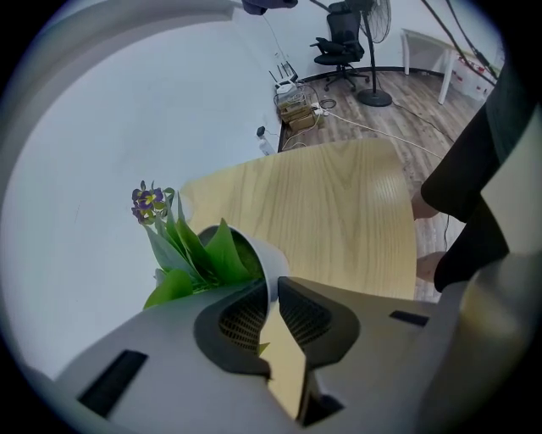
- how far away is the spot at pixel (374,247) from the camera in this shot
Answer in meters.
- 0.138m
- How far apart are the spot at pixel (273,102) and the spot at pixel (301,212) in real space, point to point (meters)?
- 1.578m
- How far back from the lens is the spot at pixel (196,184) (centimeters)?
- 38.0cm
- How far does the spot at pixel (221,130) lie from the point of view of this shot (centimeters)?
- 58.7cm
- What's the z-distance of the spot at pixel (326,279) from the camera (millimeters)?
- 155mm
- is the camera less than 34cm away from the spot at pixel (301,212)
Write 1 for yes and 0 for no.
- 1
